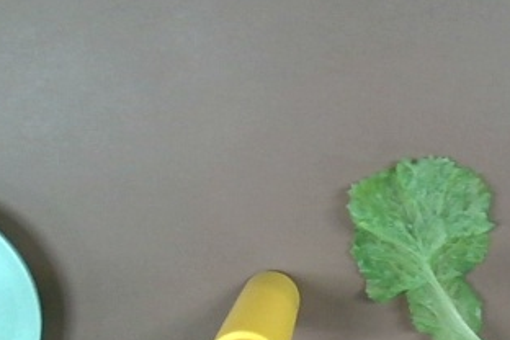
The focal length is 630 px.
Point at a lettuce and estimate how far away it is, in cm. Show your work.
Position in the image: (422, 239)
Opposite edges: (420, 159), (422, 332)
Apparent size = √((422 − 420)² + (332 − 159)²) = 173 px
Actual size ≈ 13.8 cm
Distance = focal length × actual size / apparent size = 630 × 13.8 / 173 = 50.3 cm
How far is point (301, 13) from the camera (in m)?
0.473
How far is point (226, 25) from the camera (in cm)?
47.7
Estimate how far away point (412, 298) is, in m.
0.503
